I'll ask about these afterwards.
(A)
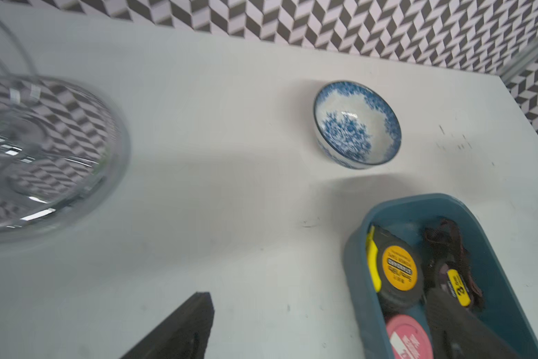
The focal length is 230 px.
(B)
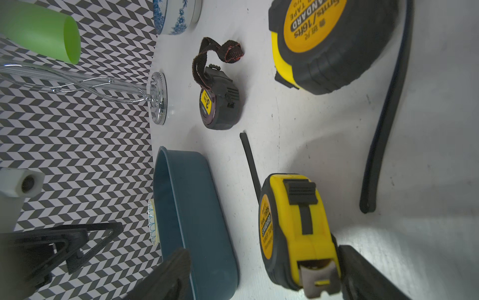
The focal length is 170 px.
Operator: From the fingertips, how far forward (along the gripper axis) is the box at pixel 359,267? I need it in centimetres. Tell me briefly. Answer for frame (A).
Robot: Looks like 9.6 cm.
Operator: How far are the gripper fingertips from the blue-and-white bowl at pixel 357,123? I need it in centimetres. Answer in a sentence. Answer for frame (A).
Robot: The fingertips are 29.1 cm from the blue-and-white bowl at pixel 357,123.
